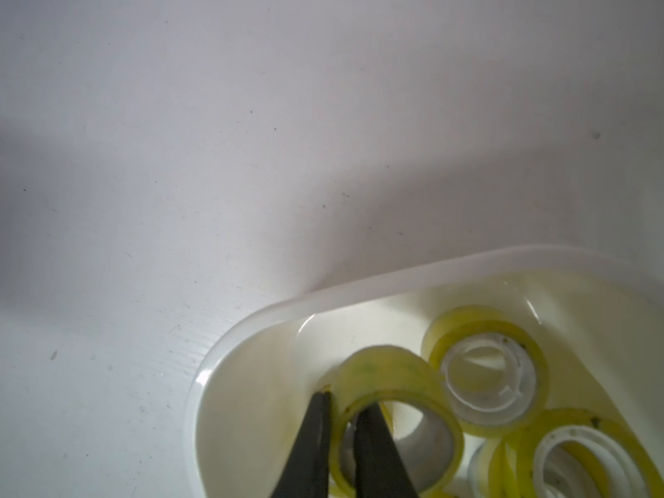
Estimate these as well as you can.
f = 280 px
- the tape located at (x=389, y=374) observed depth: 8.3 cm
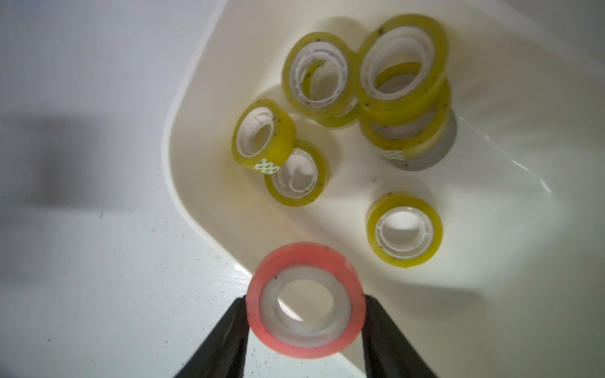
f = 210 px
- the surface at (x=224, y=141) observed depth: 16.4 cm
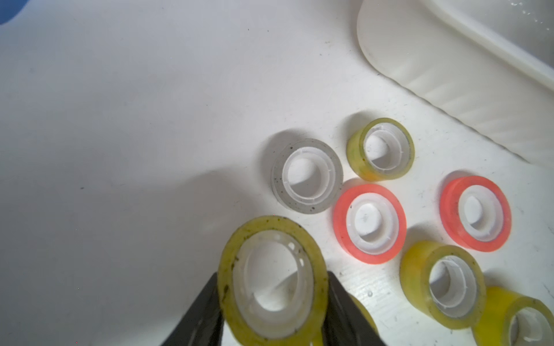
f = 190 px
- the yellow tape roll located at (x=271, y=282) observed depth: 13.0 cm
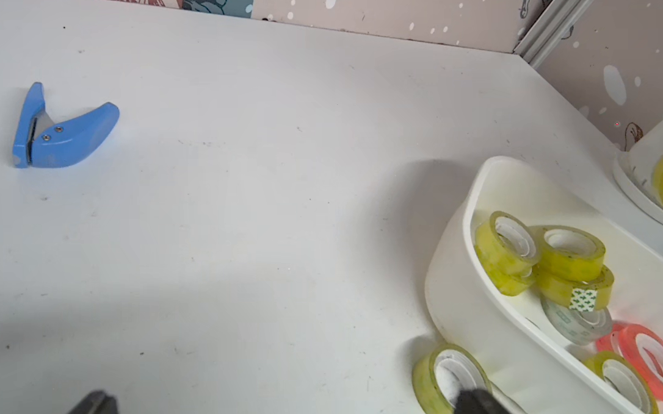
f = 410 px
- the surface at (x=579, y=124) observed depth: 67.3 cm
